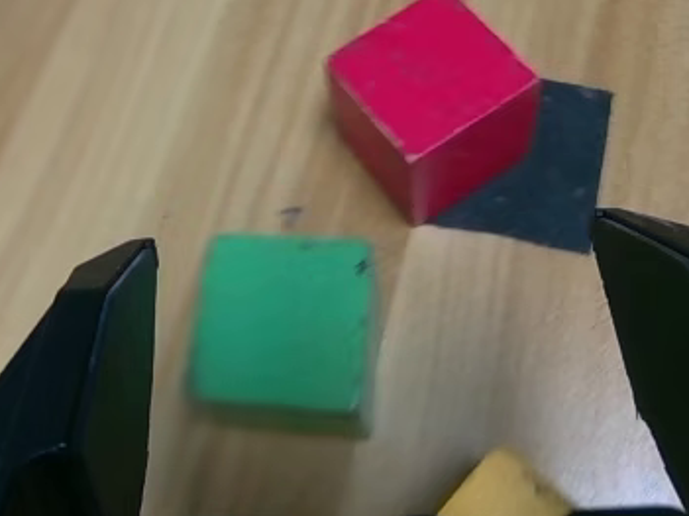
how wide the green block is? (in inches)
1.7 inches, roughly.

